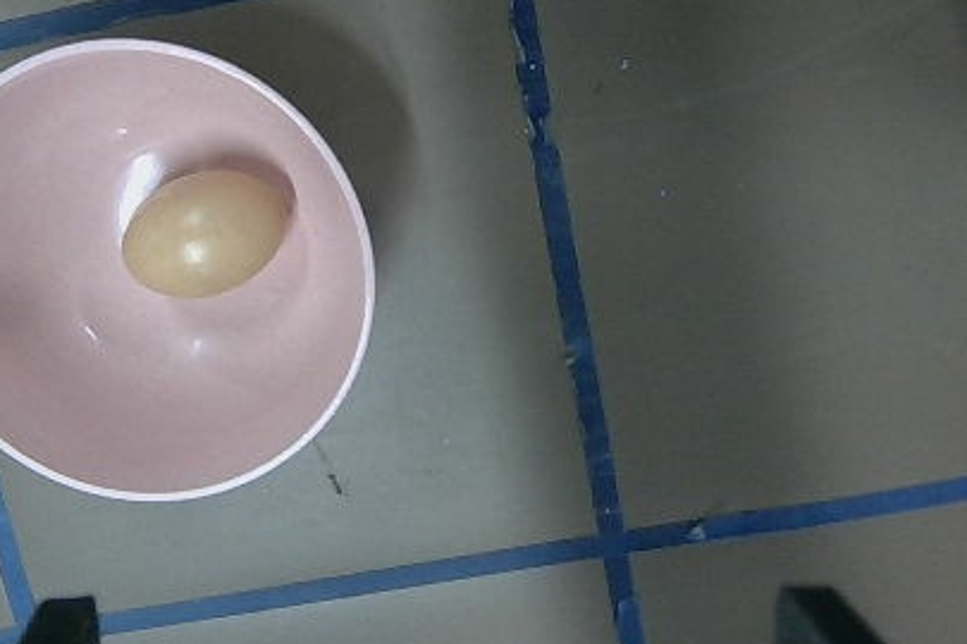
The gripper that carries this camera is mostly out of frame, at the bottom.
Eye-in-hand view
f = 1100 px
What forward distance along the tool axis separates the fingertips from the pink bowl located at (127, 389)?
approx. 23.6 centimeters
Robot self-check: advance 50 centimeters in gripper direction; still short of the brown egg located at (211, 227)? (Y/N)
N
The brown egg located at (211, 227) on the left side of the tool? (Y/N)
Y
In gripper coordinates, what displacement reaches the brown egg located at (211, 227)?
left 5.7 centimeters, then up 3.4 centimeters, then forward 21.6 centimeters
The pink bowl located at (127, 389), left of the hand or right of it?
left
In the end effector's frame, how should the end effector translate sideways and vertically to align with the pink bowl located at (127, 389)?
left 9.0 centimeters, then down 2.7 centimeters
